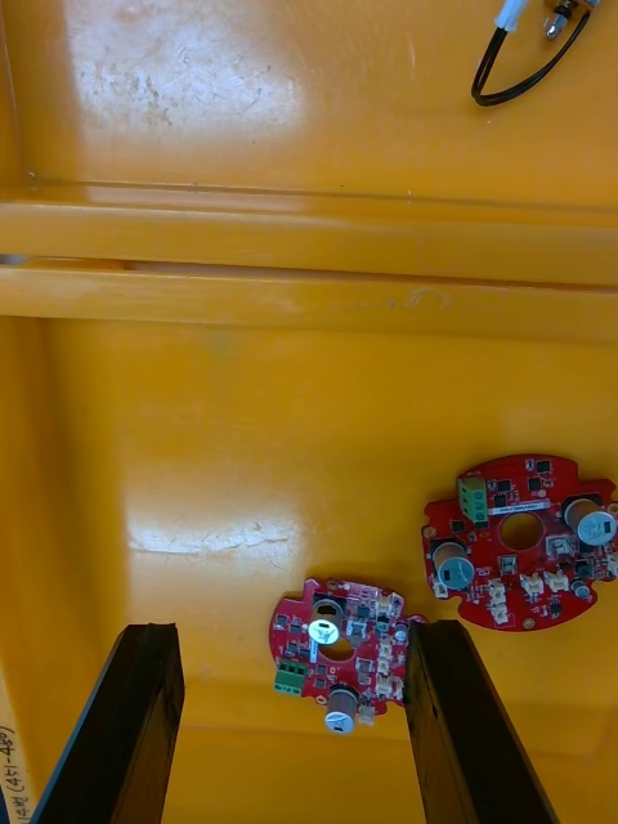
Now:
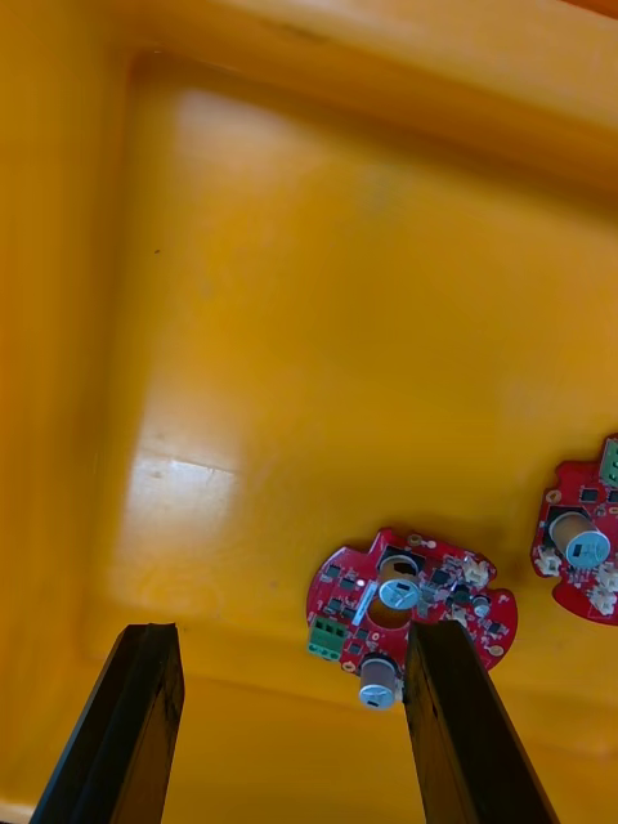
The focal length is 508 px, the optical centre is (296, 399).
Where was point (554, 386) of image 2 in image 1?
[398, 447]
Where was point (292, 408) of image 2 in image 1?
[208, 500]
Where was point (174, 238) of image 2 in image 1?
[91, 401]
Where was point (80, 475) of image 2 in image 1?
[67, 577]
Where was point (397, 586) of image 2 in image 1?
[319, 626]
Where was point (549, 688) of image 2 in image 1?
[508, 695]
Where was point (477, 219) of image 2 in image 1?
[291, 344]
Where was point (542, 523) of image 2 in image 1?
[428, 555]
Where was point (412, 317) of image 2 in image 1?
[271, 419]
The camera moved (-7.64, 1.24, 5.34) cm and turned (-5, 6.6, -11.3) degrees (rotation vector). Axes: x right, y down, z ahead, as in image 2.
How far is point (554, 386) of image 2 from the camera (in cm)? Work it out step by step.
Match in image 1: (398, 447)
Lens distortion: small
With the camera's turn undone = (398, 447) rotated by (5, -6.6, 11.3) degrees = (331, 415)
Disparity in x = 331 - 554 = -223 px
Pixels from centre = 331 - 296 = 35 px
Depth = (focal length * move right - pixels from centre * move ahead) / disparity = (508 * (-7.64) - 35 * 5.34) / (-223) = (-3881.12 - 186.9) / (-223) = -4068.02 / (-223) = 18.2 cm
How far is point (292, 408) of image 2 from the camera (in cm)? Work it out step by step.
Match in image 1: (208, 500)
Lens distortion: small
With the camera's turn undone = (208, 500) rotated by (5, -6.6, 11.3) degrees = (134, 432)
Disparity in x = 134 - 292 = -158 px
Pixels from centre = 134 - 296 = -162 px
Depth = (focal length * move right - pixels from centre * move ahead) / disparity = (508 * (-7.64) - (-162) * 5.34) / (-158) = (-3881.12 - (-865.08)) / (-158) = -3016.04 / (-158) = 19.1 cm
